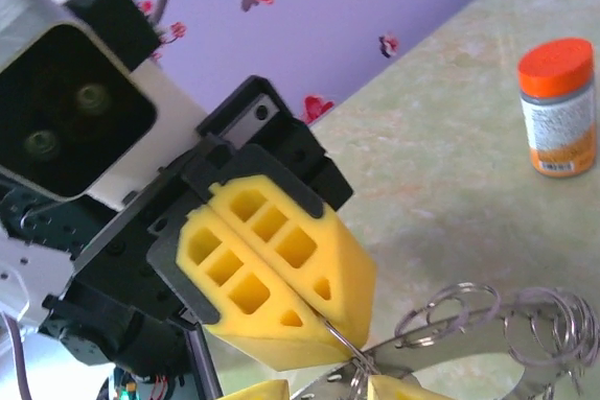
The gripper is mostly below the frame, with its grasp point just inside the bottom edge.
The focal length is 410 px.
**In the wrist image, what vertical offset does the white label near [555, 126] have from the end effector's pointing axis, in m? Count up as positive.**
0.017

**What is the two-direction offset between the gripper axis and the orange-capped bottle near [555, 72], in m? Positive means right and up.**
(0.173, 0.058)

